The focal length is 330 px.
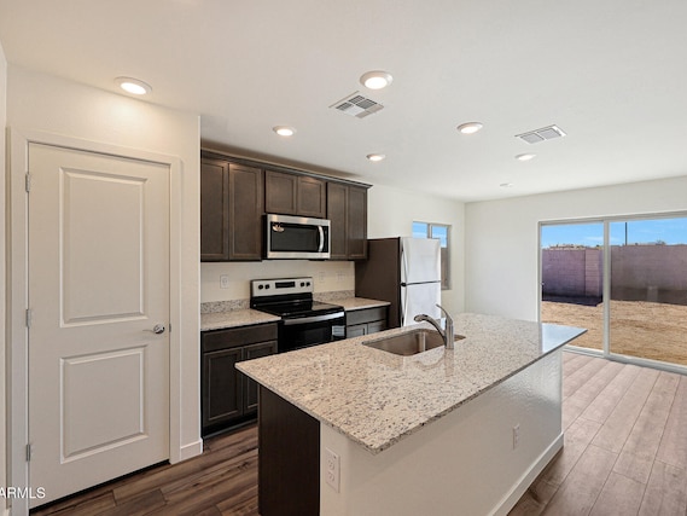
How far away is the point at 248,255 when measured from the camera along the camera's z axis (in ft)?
10.2

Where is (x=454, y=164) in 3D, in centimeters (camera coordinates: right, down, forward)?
(122, -102, 362)

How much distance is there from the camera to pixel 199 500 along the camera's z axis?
1936mm

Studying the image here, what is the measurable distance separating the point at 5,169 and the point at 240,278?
76.5 inches

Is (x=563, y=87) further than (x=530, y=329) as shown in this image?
No

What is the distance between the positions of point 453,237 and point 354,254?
2641 mm

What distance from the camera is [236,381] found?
8.83 feet

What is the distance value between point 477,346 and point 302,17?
1924 mm

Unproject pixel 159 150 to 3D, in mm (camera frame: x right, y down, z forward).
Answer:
(-1224, -716, 2202)

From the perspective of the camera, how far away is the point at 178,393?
7.43 ft

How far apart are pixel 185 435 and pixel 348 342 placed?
4.48ft

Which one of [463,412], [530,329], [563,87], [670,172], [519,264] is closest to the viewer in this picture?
[463,412]

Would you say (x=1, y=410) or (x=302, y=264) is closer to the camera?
(x=1, y=410)

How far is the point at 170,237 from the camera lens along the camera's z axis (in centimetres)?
223

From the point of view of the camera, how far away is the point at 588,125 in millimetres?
2468

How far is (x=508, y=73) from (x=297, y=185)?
219 centimetres

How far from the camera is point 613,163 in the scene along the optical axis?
346 centimetres

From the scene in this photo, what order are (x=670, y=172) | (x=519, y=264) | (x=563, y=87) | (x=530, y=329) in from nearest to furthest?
1. (x=563, y=87)
2. (x=530, y=329)
3. (x=670, y=172)
4. (x=519, y=264)

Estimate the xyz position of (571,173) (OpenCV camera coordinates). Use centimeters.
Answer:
(269, -100, 387)

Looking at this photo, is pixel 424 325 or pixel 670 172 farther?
pixel 670 172

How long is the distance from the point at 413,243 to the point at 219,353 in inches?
97.9

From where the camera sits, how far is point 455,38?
151cm

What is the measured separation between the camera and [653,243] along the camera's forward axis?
14.0 ft
